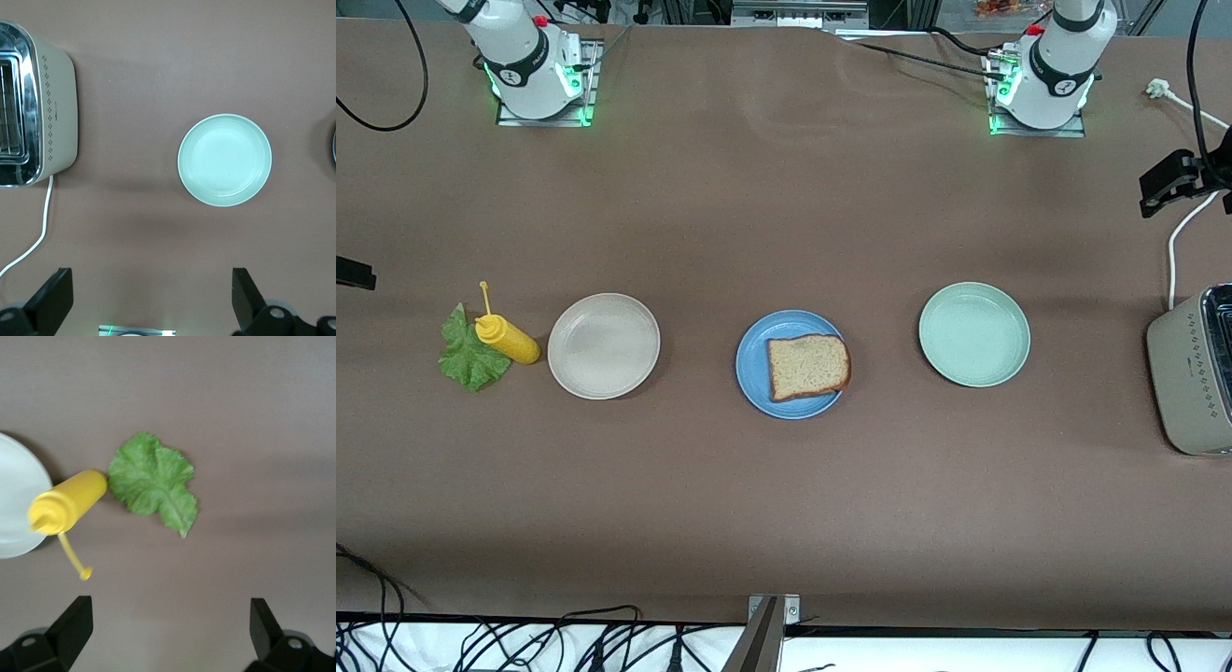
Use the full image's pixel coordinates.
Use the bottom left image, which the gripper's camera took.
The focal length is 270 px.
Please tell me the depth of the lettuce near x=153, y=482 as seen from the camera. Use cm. Approx. 40.5 centimetres
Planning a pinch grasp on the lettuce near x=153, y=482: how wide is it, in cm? Approx. 14.3 centimetres
